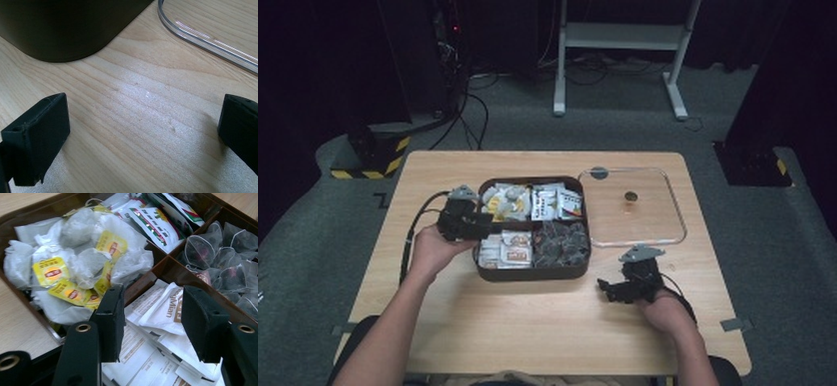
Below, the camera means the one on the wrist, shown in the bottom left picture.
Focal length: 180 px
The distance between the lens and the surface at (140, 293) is one hundred ninety millimetres.
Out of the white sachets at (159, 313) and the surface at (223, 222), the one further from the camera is the surface at (223, 222).
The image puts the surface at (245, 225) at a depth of two hundred eighteen millimetres.
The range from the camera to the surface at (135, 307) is one hundred seventy-five millimetres.
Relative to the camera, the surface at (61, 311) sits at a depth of one hundred forty millimetres.
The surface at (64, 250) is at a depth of one hundred eighty-five millimetres.
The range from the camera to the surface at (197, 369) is one hundred thirty-three millimetres.
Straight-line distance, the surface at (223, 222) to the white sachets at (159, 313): one hundred sixty-seven millimetres.
